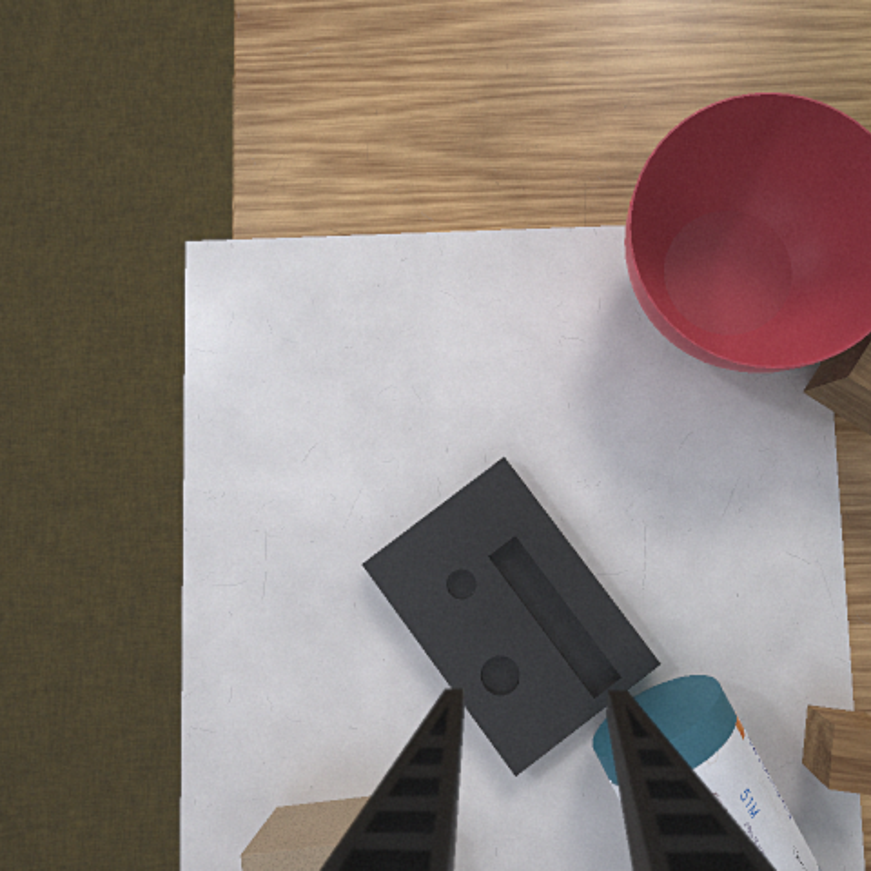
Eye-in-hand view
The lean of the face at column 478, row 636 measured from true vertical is 90°.
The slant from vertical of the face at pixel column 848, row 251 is 30°.
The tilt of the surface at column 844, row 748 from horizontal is 0°.
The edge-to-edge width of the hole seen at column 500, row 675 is 2.0 cm.
